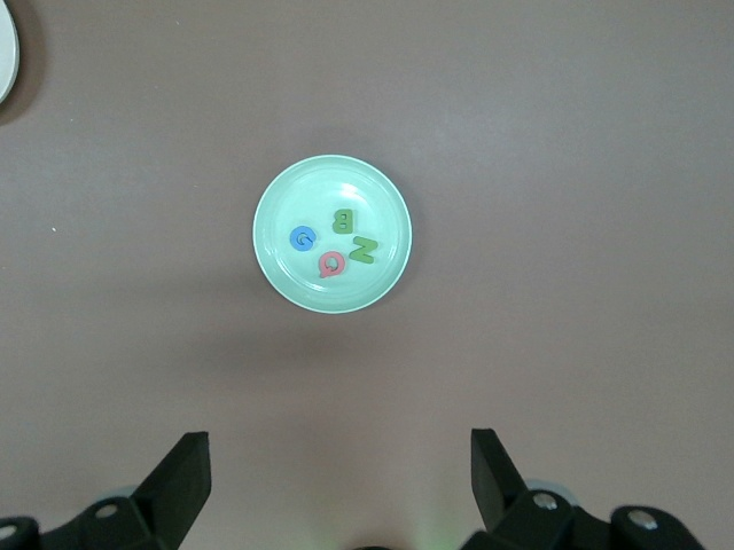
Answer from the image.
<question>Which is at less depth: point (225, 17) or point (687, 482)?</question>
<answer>Point (225, 17)</answer>
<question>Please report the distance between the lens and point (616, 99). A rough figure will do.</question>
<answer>~54 centimetres</answer>
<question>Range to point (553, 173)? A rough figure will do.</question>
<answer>~56 centimetres</answer>
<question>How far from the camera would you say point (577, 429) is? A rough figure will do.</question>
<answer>~62 centimetres</answer>
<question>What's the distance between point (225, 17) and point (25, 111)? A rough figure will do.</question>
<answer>~28 centimetres</answer>
